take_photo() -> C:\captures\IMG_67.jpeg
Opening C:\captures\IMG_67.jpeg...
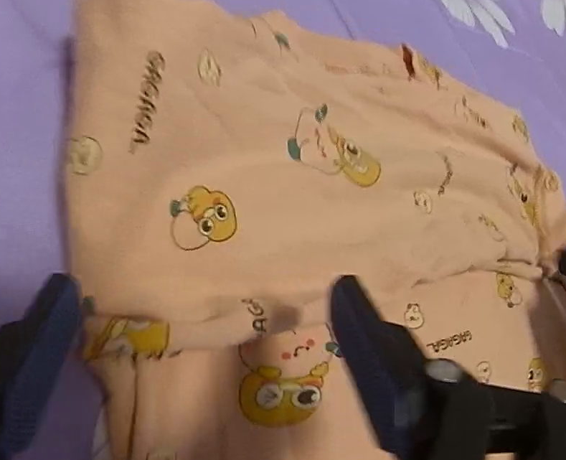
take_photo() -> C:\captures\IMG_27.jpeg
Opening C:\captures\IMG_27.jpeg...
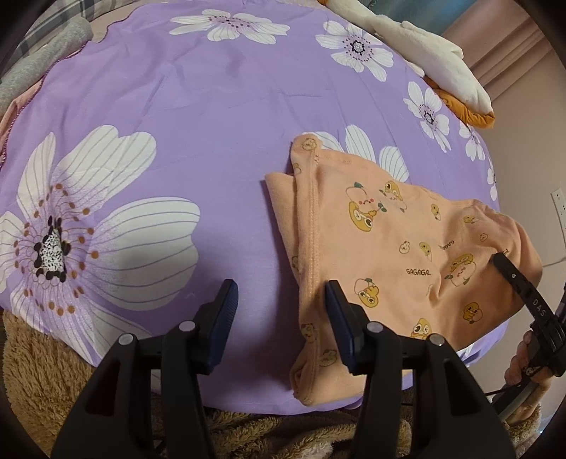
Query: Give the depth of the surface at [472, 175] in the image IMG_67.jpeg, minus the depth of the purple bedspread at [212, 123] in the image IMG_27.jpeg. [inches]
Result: 2.8 in
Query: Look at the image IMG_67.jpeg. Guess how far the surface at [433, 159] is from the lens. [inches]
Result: about 9.3 in
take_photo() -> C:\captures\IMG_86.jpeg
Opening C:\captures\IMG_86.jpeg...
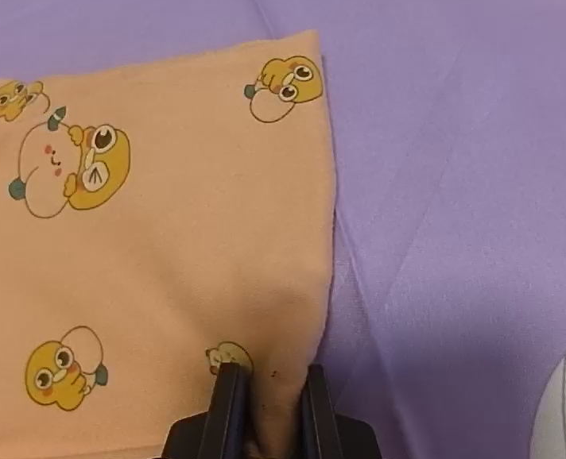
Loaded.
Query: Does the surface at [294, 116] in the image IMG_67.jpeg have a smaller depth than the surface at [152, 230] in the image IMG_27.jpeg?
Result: no
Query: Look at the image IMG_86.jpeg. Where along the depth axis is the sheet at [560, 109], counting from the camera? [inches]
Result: about 5.5 in
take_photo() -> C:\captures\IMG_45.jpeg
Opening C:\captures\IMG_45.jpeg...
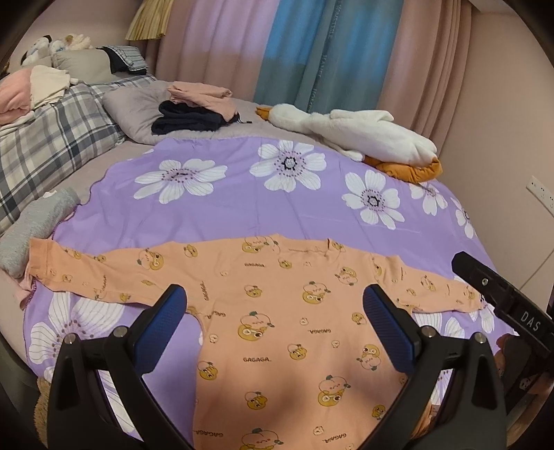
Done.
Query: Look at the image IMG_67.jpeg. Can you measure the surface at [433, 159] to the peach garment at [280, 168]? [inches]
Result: about 4.0 in
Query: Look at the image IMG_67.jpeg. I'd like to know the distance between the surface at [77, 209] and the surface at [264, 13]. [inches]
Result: about 7.0 in
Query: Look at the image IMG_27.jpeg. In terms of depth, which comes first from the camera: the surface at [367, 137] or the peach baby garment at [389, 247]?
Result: the peach baby garment at [389, 247]
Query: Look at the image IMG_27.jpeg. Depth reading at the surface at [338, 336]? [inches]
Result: about 3.3 in
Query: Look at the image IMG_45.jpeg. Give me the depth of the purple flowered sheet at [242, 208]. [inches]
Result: about 18.4 in
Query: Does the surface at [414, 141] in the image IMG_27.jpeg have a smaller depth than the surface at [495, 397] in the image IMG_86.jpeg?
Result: no
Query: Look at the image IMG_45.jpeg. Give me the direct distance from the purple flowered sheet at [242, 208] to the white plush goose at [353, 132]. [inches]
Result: about 20.3 in
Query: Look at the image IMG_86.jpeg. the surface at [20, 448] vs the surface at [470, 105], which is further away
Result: the surface at [470, 105]
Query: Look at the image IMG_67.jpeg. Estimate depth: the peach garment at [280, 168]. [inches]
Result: about 7.2 in
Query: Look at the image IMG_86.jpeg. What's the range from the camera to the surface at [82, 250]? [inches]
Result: about 5.3 in
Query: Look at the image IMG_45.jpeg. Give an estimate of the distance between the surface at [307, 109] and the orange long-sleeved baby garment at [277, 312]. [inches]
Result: about 52.9 in
